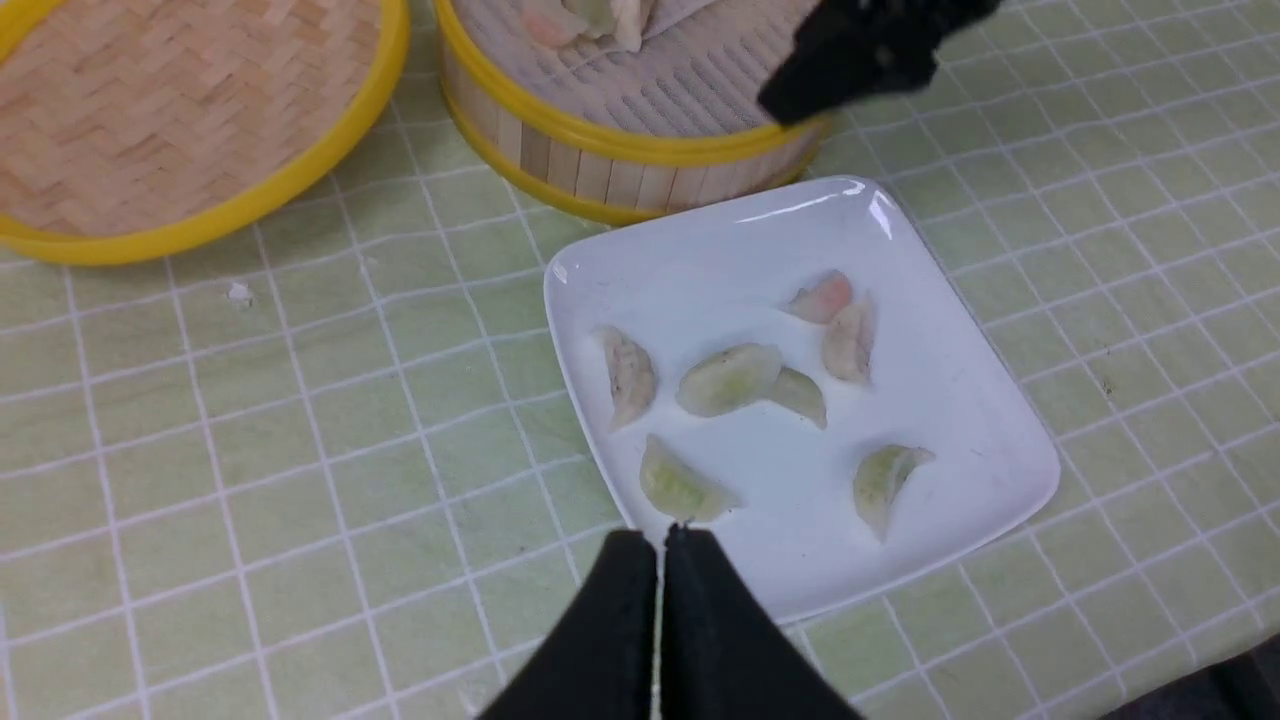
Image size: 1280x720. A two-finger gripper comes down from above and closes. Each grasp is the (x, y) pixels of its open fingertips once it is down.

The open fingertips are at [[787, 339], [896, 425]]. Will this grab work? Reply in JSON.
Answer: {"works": false, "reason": "slips"}

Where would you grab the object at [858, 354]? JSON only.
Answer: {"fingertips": [[804, 326], [888, 356]]}

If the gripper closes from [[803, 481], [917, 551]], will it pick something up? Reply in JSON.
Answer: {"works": false, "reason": "slips"}

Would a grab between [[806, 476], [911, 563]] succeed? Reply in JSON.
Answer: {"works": false, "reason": "slips"}

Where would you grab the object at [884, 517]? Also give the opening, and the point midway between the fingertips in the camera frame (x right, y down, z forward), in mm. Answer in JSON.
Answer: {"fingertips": [[847, 451], [916, 500]], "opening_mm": 43, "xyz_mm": [125, 55, 476]}

